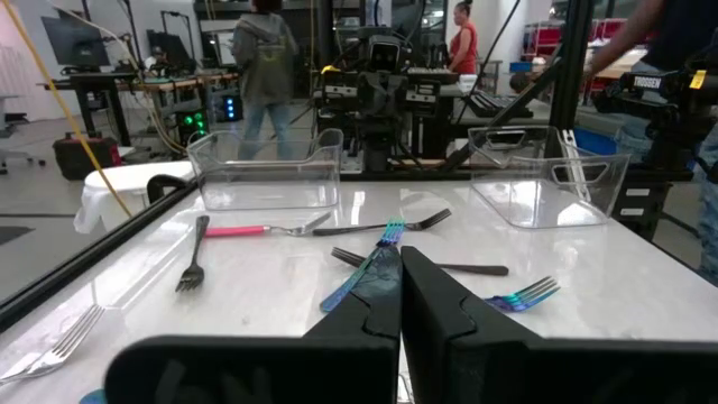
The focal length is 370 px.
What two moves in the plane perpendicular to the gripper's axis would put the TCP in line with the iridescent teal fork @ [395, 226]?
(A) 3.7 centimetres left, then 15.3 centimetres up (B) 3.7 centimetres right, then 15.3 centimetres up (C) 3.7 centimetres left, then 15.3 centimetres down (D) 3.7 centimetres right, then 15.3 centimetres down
(D) 3.7 centimetres right, then 15.3 centimetres down

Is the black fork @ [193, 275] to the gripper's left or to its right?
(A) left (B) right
(A) left

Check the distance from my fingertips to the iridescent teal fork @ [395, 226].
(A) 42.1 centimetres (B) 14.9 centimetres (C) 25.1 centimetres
(A) 42.1 centimetres

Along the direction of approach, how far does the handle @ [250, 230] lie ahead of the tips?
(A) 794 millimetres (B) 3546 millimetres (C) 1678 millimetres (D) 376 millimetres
(D) 376 millimetres

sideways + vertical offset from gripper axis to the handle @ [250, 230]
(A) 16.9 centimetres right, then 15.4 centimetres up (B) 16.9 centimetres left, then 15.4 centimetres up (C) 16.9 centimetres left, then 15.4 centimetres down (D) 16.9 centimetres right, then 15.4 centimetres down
(C) 16.9 centimetres left, then 15.4 centimetres down

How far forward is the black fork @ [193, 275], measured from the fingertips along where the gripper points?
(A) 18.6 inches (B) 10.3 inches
(B) 10.3 inches

